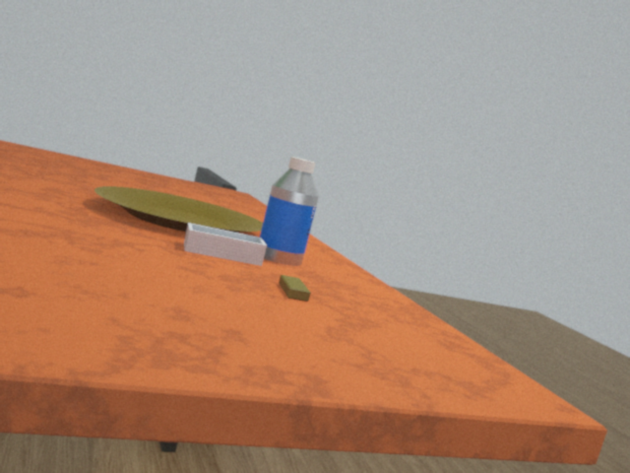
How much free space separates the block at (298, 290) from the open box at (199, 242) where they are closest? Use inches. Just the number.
2.8
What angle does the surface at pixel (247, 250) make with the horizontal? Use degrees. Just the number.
90
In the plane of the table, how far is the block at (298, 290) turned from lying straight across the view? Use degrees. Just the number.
76
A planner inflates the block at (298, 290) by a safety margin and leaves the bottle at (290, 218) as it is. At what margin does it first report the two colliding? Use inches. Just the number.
4.0
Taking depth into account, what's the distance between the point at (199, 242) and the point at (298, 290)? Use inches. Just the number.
5.8
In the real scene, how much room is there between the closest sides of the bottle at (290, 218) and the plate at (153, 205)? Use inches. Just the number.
0.9
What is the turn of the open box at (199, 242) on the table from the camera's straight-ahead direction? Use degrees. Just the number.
74
